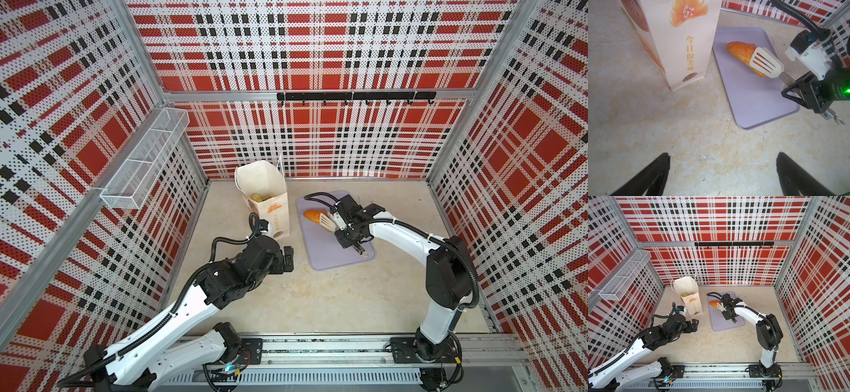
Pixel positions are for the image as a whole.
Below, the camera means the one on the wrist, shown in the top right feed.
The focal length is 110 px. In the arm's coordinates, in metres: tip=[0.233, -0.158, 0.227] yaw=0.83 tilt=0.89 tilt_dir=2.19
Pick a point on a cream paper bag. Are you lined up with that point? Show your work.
Cream paper bag: pixel (682, 42)
Spot straight below the gripper: (701, 150)
Gap right in the image ≈ -0.056 m
Gap up in the image ≈ 0.168 m
Image right, in the arm's axes = (cos(yaw), sin(yaw)) = (cos(0.83), sin(0.83)) = (0.675, 0.738)
Image up, in the arm's axes = (-sin(yaw), cos(yaw)) = (-0.738, 0.675)
Move = gap right × image right + gap up × image up = -0.056 × (0.675, 0.738) + 0.168 × (-0.738, 0.675) = (-0.162, 0.072) m
Goal = tip + move = (0.233, -0.158) + (-0.162, 0.072) = (0.071, -0.086) m
Length of the move = √((-0.162)² + 0.072²) = 0.177 m
Lined up (within 0.02 m)? 0.177 ≥ 0.02, so no
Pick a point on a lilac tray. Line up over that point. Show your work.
Lilac tray: pixel (755, 105)
Spot straight below the gripper: (701, 150)
Gap right in the image ≈ 0.172 m
Gap up in the image ≈ 0.130 m
Image right, in the arm's axes = (cos(yaw), sin(yaw)) = (cos(0.83), sin(0.83)) = (0.675, 0.738)
Image up, in the arm's axes = (-sin(yaw), cos(yaw)) = (-0.738, 0.675)
Move = gap right × image right + gap up × image up = 0.172 × (0.675, 0.738) + 0.130 × (-0.738, 0.675) = (0.020, 0.215) m
Goal = tip + move = (0.233, -0.158) + (0.020, 0.215) = (0.253, 0.057) m
Length of the move = √(0.020² + 0.215²) = 0.216 m
Lined up before moving (within 0.02 m)? 0.216 ≥ 0.02, so no
